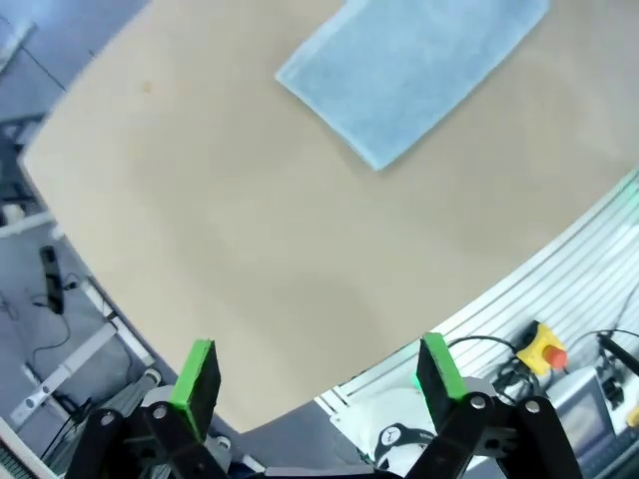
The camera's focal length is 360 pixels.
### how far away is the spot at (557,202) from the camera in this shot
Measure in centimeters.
43.0

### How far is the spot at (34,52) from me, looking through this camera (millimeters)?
1196

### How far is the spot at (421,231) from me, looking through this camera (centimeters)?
45.1

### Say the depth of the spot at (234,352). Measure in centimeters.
51.2

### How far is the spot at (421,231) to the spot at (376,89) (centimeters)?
18.6

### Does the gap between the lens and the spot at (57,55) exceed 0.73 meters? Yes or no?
yes

